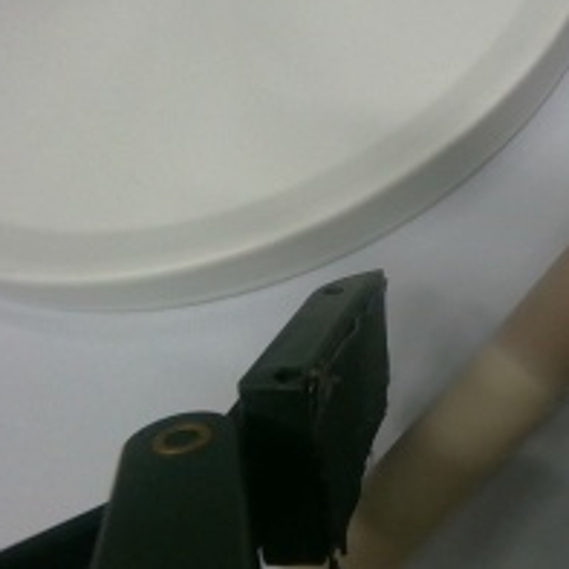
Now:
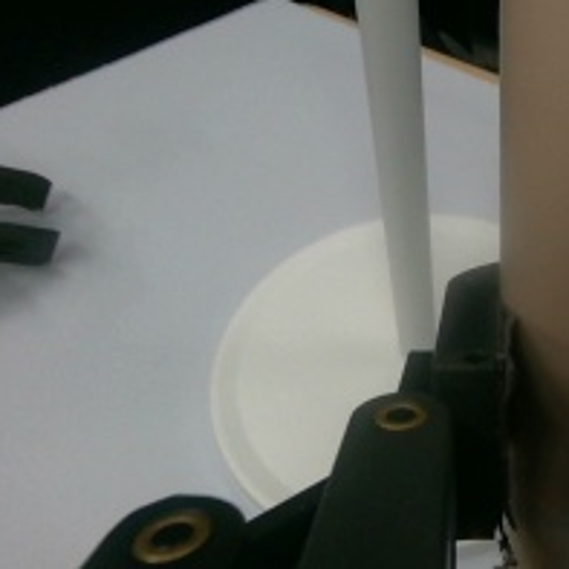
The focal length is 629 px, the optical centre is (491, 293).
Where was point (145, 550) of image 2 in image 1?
on the gripper
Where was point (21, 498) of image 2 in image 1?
out of view
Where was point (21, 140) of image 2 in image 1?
out of view
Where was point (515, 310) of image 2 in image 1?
on the gripper
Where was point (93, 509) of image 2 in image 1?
out of view
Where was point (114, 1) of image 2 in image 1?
out of view
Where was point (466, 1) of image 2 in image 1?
out of view
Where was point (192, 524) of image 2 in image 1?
on the gripper
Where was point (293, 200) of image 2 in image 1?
out of view
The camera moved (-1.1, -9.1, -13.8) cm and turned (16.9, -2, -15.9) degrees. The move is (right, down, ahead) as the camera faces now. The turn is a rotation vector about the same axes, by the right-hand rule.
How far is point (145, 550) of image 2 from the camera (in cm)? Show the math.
In image 1: it moves with the camera, so can't triangulate
Depth by eye ≈ 5.6 cm
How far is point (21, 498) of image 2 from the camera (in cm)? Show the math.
In image 1: out of view, so can't triangulate
Depth by eye ≈ 28.4 cm
